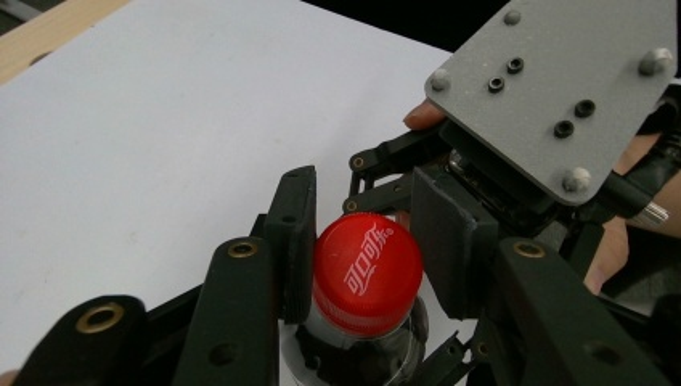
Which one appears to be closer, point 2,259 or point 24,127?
point 2,259

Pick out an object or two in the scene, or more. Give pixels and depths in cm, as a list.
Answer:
- red screw cap (367, 267): 9.3 cm

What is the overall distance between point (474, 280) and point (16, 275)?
0.309m

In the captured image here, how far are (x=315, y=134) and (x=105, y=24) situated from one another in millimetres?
278

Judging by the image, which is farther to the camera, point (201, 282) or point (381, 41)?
point (381, 41)

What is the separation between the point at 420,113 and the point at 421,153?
19mm

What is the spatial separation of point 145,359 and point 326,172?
273 mm

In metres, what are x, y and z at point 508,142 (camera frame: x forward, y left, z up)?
(0.103, -0.050, 0.015)

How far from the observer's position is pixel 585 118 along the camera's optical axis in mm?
98

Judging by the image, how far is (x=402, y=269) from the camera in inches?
3.69

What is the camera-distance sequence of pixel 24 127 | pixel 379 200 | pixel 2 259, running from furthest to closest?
pixel 24 127
pixel 2 259
pixel 379 200

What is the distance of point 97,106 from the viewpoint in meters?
0.331

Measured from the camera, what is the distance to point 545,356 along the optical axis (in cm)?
5.3

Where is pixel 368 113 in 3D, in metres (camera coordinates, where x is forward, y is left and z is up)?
(0.378, -0.030, 0.086)

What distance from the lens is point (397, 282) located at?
92mm

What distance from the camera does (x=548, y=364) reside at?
0.171ft

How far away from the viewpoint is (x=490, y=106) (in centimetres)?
10.6

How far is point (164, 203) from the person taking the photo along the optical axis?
289 millimetres
